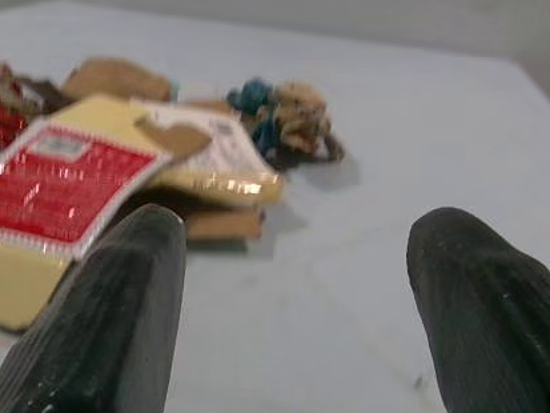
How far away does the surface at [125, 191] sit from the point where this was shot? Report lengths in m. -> That's 0.260m.
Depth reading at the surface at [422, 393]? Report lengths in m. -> I'd say 0.216m.
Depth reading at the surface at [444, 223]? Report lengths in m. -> It's roughly 0.097m from the lens.
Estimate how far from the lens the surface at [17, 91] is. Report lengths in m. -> About 0.375m from the camera.
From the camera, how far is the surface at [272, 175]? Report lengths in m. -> Somewhere near 0.318m.
